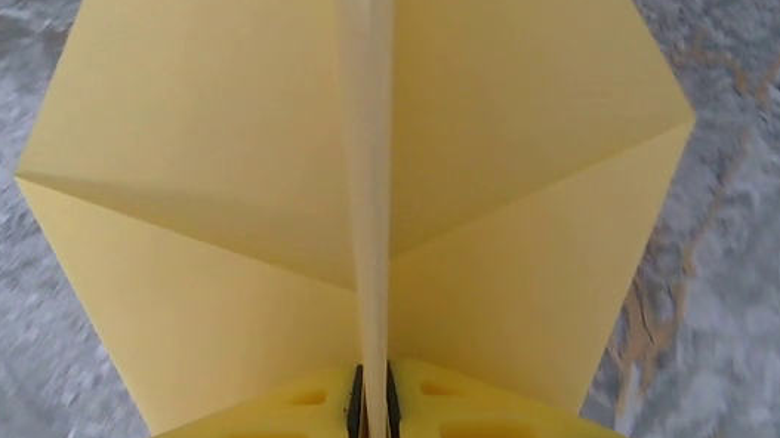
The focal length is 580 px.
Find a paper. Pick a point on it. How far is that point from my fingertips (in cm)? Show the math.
Where the fingertips would meet: pixel (372, 389), depth ≈ 9.3 cm
Paper: pixel (366, 117), depth ≈ 9.4 cm
Ahead = object depth - fingertip depth = 9.4 - 9.3 = 0.1 cm
Right of the fingertips ≈ -0.1 cm
Down from the fingertips ≈ -4.4 cm
Total distance = sqrt(ahead^2 + right^2 + down^2) = sqrt(0.1^2 + (-0.1)^2 + (-4.4)^2) = 4.4 cm
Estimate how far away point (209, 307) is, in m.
0.09
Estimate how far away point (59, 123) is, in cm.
9.5
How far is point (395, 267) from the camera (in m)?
0.09
